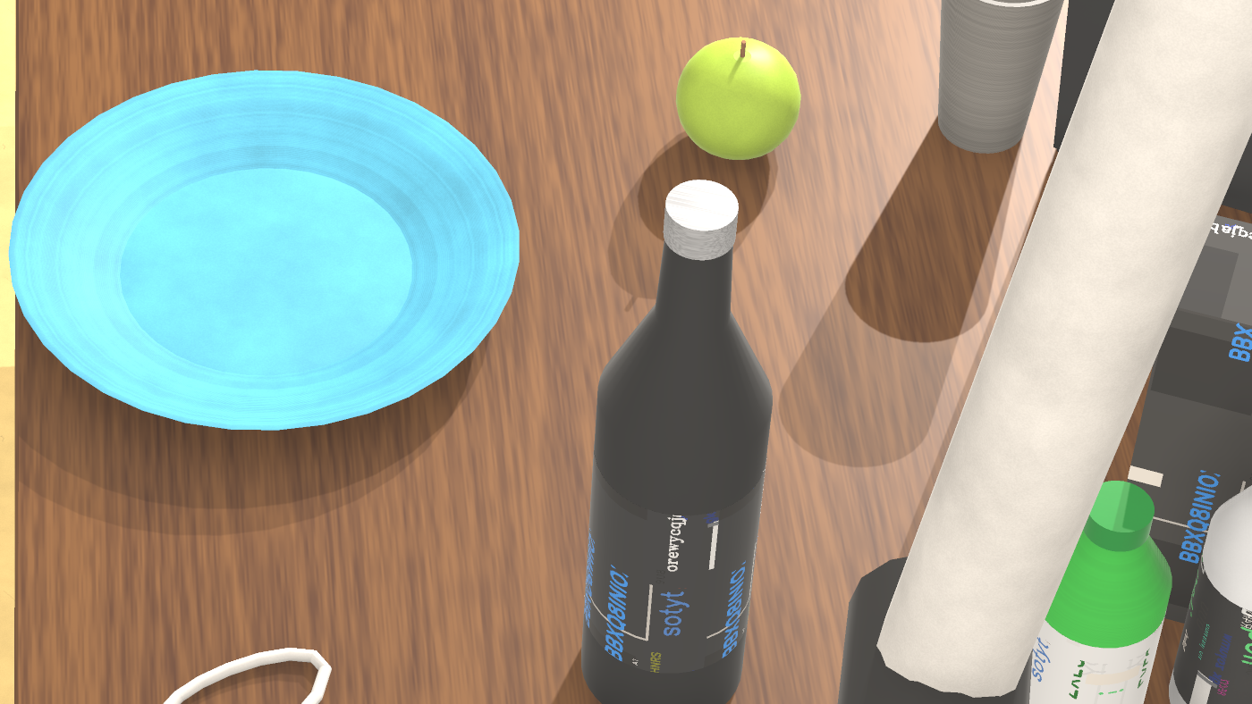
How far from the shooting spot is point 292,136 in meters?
1.930

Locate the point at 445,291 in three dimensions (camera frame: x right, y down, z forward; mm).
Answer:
(-92, -31, 1856)

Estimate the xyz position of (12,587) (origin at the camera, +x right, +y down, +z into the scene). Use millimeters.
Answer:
(-473, 182, 2810)

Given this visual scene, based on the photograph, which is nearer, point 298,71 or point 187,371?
point 187,371

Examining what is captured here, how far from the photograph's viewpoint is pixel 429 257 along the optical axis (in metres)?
1.877

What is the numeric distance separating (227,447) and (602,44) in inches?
14.03

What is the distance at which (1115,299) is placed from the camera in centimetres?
129.4

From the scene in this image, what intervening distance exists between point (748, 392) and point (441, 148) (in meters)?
0.411

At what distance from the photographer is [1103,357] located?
1.316m

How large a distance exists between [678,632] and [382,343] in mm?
281

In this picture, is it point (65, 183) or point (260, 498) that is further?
point (65, 183)

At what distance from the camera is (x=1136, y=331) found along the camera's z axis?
1309mm

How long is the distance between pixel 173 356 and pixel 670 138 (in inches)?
12.09

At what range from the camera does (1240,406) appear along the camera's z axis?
5.343 feet

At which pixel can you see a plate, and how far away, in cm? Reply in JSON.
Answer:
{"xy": [264, 250], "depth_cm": 187.9}

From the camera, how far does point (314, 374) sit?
5.966 ft

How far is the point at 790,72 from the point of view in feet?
6.306

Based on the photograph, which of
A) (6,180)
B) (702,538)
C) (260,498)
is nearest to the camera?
(702,538)
